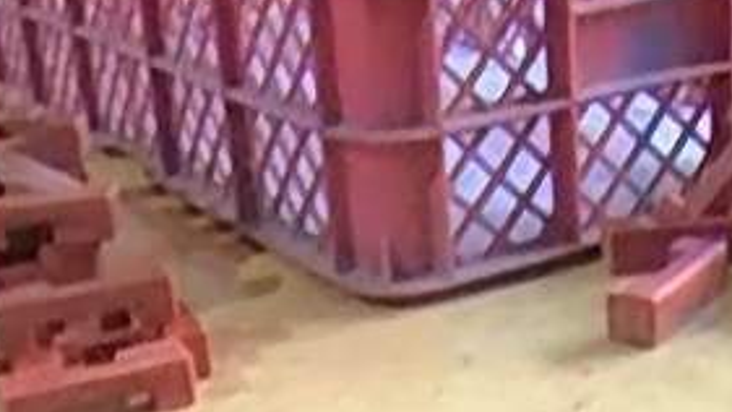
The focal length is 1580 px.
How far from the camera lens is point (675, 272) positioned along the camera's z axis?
0.697 m

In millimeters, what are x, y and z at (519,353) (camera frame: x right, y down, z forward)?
(63, 60, 641)

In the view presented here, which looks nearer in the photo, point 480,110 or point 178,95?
point 480,110

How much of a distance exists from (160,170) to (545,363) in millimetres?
343

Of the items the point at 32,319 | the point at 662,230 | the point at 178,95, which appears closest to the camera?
the point at 32,319

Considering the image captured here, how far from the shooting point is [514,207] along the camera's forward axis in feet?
2.415

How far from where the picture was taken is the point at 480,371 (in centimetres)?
63.3

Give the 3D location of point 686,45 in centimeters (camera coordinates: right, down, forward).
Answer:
(16.1, -8.0, 79.4)

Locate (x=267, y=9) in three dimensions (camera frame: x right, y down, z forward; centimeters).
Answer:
(-4.7, -9.2, 74.2)

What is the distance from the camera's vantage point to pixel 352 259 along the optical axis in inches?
28.95

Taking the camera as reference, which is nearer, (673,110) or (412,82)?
(412,82)

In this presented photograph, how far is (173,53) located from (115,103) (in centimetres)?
11.0

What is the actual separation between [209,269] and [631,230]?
214 mm

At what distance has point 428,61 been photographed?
2.253 ft

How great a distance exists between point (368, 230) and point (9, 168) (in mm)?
167

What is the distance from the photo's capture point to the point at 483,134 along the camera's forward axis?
0.714 metres

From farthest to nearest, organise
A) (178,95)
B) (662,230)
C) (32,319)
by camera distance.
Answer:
(178,95) → (662,230) → (32,319)

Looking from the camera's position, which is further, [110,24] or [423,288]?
[110,24]

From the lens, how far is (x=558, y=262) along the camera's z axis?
732 millimetres

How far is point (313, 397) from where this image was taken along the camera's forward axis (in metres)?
0.629

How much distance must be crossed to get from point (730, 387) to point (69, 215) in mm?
298

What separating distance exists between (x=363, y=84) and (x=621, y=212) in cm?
15.0

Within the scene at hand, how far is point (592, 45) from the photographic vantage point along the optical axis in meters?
0.728
